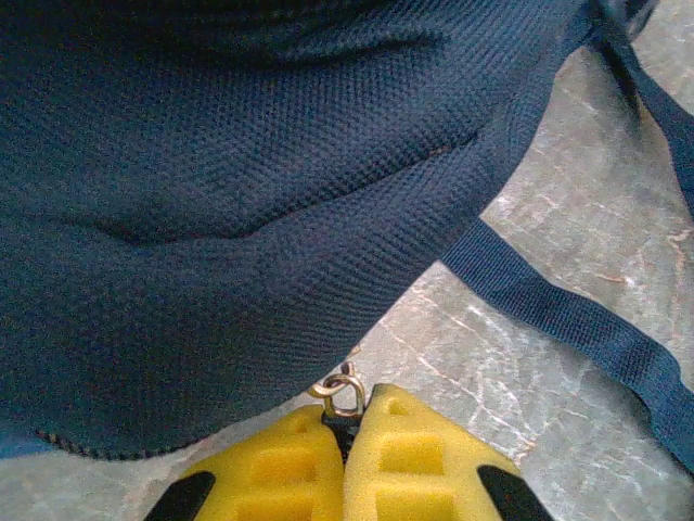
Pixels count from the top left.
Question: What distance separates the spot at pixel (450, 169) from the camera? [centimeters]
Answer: 7.1

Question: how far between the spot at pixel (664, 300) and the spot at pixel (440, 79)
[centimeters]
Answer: 15.4

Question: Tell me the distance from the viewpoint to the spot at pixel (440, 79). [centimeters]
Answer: 7.0

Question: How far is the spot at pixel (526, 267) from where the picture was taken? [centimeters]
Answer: 15.5

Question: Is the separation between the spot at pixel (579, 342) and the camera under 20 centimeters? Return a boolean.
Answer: True

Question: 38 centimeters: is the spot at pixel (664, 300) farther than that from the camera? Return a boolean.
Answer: False

